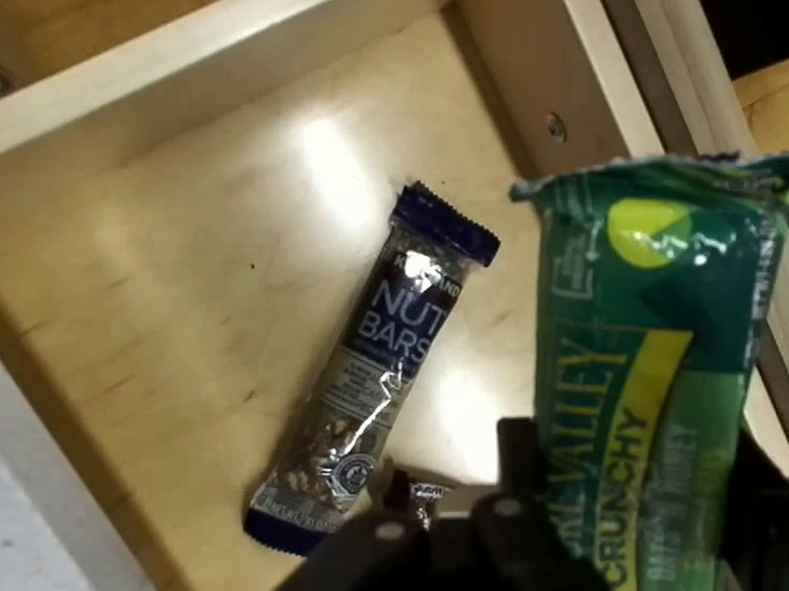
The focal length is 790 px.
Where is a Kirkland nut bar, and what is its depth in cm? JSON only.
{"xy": [440, 242], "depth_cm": 32.7}
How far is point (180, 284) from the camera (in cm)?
31.8
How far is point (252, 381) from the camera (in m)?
0.330
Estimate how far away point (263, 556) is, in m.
0.340
